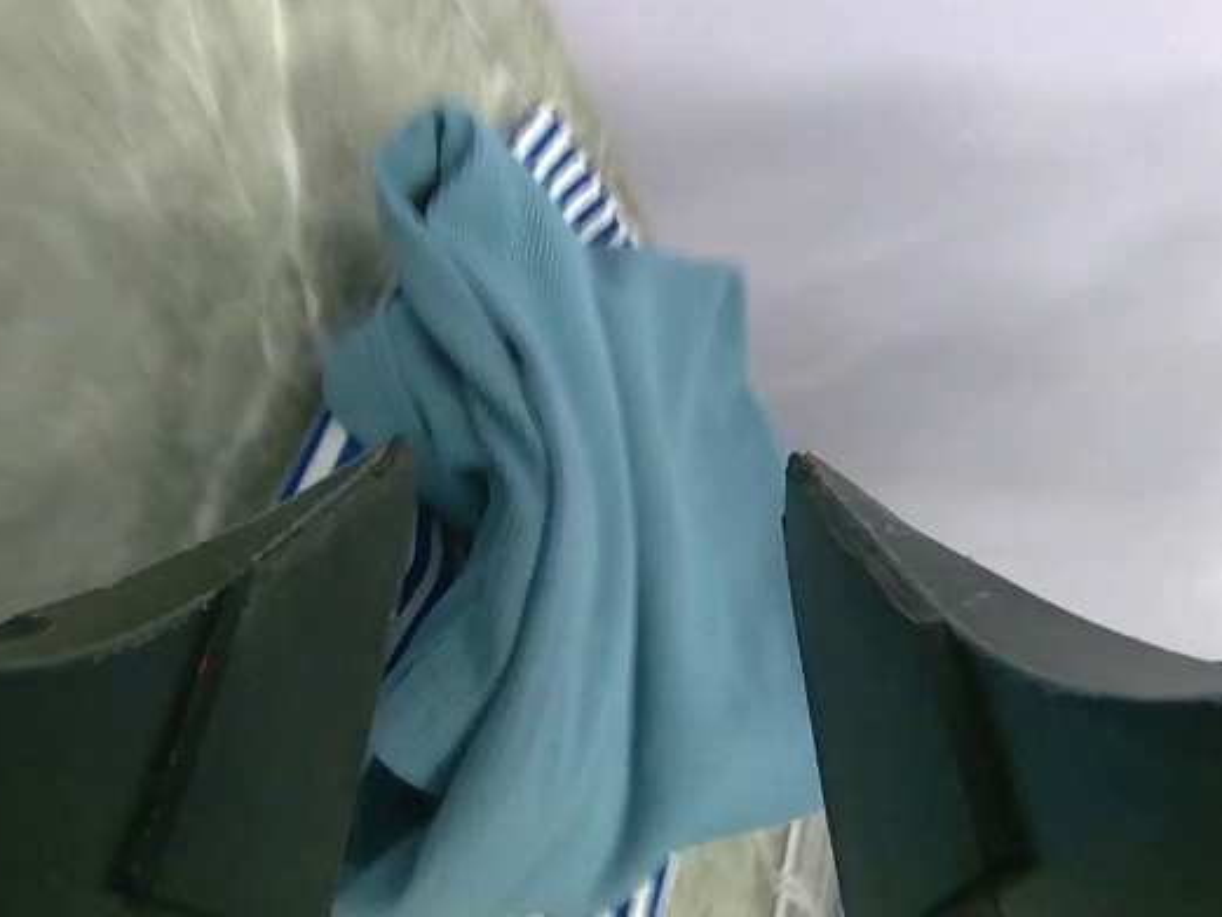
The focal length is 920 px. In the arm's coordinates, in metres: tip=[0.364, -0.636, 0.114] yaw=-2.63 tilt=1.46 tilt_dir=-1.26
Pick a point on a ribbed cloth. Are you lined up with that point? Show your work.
Ribbed cloth: at (594, 700)
Going straight down, the gripper lands at: (239, 535)
Error right in the image: about 0.060 m
Error up in the image: about -0.028 m
Image right, in the arm's axes = (cos(yaw), sin(yaw)) = (cos(-2.63), sin(-2.63)) = (-0.872, -0.490)
Image up, in the arm's axes = (-sin(yaw), cos(yaw)) = (0.490, -0.872)
Move = error right * image right + error up * image up = 0.060 * (-0.872, -0.490) + (-0.028) * (0.490, -0.872) = (-0.066, -0.005) m
New position = tip + move = (0.364, -0.636) + (-0.066, -0.005) = (0.298, -0.641) m
Length of the move = sqrt((-0.066)^2 + (-0.005)^2) = 0.066 m
Lined up (within 0.02 m)? 0.066 >= 0.02, so no
